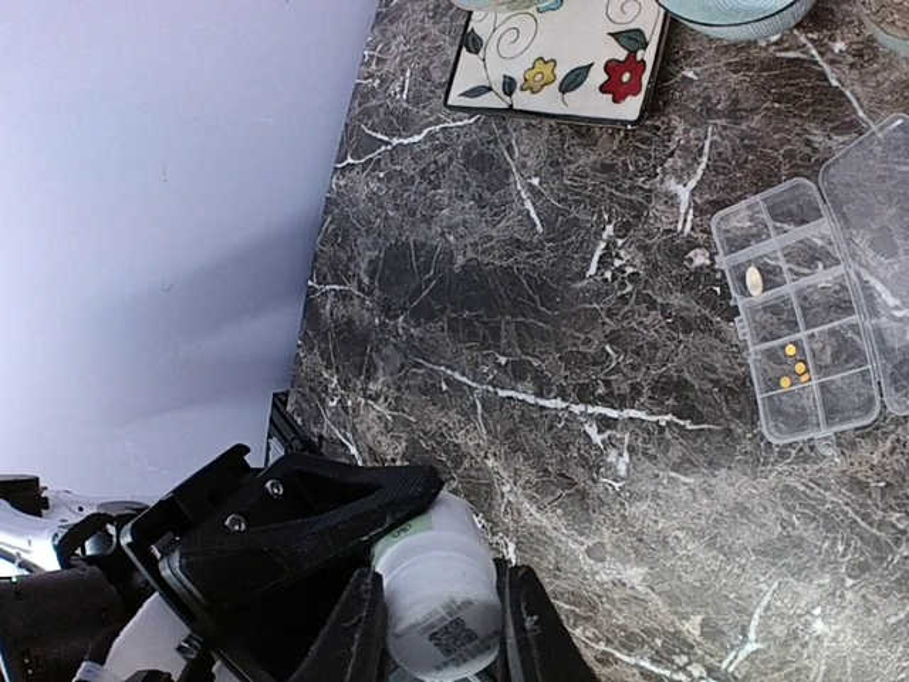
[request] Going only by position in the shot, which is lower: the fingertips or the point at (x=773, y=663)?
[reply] the point at (x=773, y=663)
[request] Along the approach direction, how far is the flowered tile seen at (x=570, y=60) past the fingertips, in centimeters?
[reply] 31.0 centimeters
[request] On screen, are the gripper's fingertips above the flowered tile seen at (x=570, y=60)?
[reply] no
